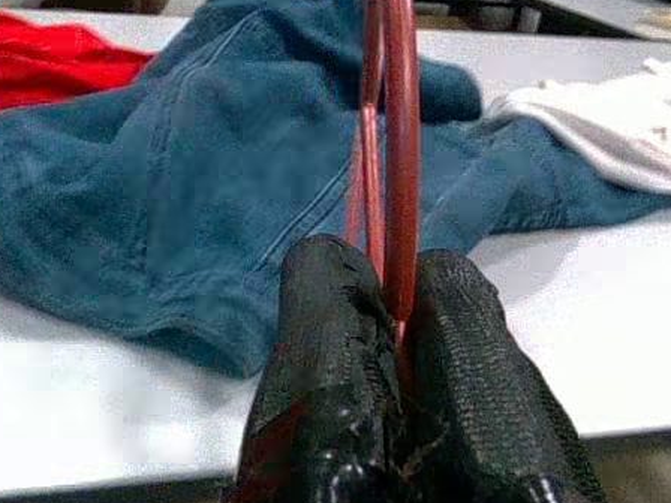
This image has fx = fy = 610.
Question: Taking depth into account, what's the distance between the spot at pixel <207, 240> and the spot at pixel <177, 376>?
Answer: 6.4cm

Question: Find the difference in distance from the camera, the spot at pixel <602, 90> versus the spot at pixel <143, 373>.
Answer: 23.8cm

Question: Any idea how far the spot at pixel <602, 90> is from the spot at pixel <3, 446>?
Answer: 45.7cm

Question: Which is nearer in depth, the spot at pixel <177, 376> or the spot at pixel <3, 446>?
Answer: the spot at pixel <3, 446>

